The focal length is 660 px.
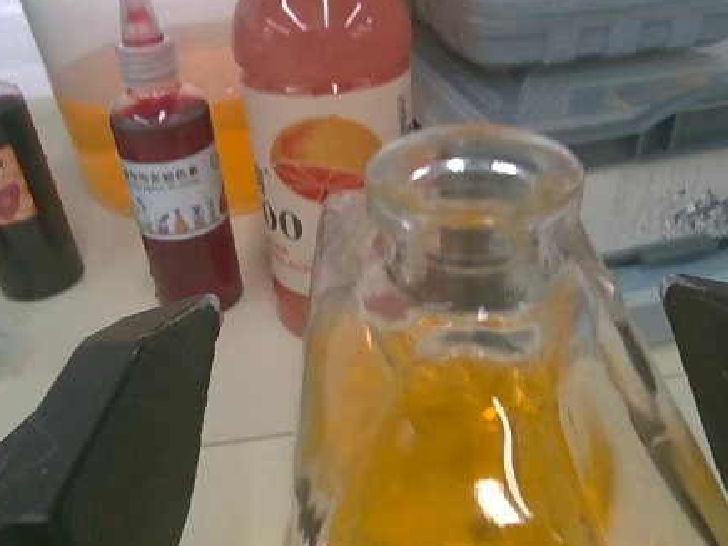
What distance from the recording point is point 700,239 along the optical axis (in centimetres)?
24.2

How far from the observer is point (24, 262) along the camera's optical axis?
0.965ft

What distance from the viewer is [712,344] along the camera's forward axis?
0.277 ft

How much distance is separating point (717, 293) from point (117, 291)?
10.92 inches

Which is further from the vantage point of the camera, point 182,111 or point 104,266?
point 104,266

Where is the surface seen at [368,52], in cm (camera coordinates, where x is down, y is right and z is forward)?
(-7.4, 0.1, 21.9)

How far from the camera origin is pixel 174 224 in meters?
0.26

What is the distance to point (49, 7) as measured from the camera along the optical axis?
29.5 centimetres

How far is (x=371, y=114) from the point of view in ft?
0.73

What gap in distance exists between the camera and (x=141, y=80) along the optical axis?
0.794ft

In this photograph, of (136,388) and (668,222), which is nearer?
(136,388)

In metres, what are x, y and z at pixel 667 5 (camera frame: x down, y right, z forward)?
(-0.100, 0.114, 0.238)

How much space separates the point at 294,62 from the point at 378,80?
0.03 meters

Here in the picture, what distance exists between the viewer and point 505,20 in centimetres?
23.2

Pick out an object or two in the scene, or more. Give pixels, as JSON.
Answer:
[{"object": "square bottle", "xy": [508, 496]}]

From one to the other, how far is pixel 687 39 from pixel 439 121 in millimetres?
107

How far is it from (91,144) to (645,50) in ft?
0.87
